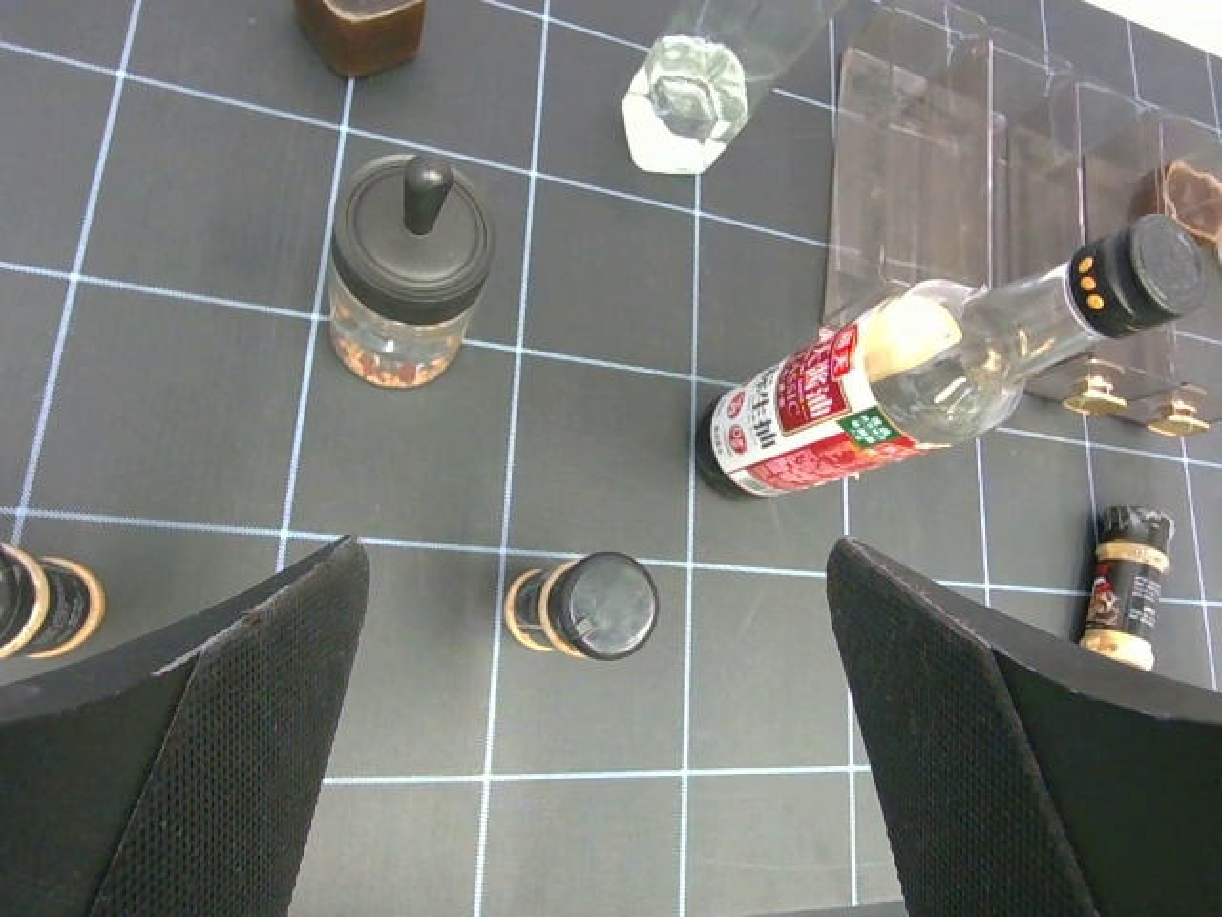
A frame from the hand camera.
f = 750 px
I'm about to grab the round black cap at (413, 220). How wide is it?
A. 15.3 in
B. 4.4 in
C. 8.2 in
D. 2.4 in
D. 2.4 in

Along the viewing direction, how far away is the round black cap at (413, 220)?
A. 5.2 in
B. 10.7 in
B. 10.7 in

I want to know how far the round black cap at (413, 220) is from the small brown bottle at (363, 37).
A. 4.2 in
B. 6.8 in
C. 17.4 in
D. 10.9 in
B. 6.8 in

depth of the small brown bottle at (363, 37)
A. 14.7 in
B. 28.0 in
A. 14.7 in

